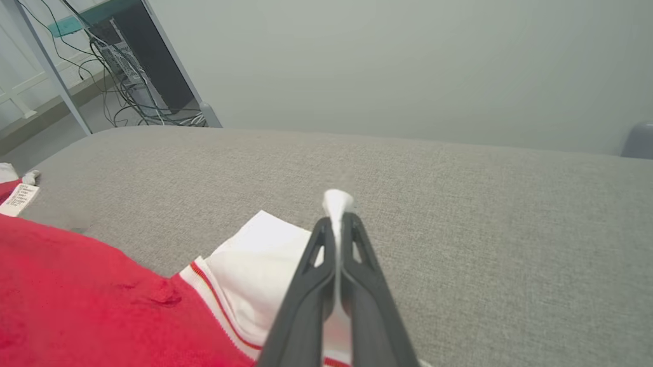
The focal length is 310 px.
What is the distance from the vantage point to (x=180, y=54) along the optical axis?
2.622ft

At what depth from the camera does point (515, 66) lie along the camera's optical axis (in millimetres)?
461

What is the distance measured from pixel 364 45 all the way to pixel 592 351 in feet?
1.74

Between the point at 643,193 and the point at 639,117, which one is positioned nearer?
the point at 643,193

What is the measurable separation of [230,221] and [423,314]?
0.17m

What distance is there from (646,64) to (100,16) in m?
1.60

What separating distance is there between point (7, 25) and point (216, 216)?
2.54m

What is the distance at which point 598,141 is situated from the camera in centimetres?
46.8

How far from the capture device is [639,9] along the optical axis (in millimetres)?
353

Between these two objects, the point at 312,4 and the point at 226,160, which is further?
the point at 312,4

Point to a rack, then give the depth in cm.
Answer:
(48, 65), 134.4 cm

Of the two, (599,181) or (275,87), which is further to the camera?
(275,87)

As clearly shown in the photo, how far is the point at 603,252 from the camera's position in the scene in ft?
0.56

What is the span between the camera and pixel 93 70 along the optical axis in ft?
7.30

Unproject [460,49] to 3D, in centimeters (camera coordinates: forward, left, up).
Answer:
(48.3, -20.6, 20.5)

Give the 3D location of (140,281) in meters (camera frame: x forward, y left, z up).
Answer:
(0.220, 0.132, -0.070)

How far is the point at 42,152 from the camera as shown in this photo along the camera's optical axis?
65.51 inches

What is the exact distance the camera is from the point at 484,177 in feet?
0.80
